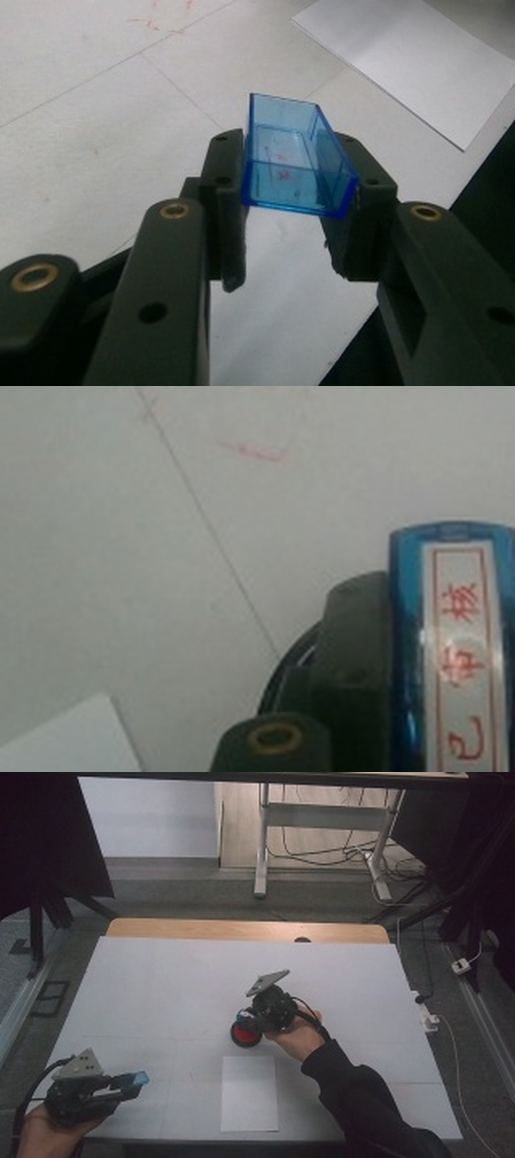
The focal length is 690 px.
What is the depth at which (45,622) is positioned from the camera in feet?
0.59

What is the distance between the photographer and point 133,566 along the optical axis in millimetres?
181

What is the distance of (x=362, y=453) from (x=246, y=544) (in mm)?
40

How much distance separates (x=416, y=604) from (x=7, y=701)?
0.382 ft

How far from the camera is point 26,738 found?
0.17 metres

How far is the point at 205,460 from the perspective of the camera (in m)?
0.19

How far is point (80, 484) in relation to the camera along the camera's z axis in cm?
19.4

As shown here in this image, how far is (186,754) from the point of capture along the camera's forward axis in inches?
6.20

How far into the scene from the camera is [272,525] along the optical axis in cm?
17.8

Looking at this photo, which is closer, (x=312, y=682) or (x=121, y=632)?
(x=312, y=682)

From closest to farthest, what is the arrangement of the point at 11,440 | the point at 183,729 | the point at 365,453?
the point at 183,729 < the point at 365,453 < the point at 11,440

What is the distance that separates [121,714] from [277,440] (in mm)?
81

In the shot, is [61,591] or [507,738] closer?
[507,738]

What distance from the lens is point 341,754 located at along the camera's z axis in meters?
0.07

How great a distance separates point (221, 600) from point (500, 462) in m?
0.08

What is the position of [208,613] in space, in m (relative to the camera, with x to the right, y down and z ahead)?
(-0.011, 0.008, 0.171)

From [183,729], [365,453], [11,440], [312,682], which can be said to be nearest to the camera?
[312,682]

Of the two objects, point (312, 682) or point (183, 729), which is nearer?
point (312, 682)

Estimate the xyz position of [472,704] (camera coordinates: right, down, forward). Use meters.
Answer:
(0.027, 0.016, 0.081)

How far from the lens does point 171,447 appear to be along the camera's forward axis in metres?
0.19

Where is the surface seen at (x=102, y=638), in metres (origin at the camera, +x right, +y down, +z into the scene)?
(-0.036, 0.014, 0.174)

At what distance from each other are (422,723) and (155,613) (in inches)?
4.03

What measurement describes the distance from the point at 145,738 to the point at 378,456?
0.09 metres
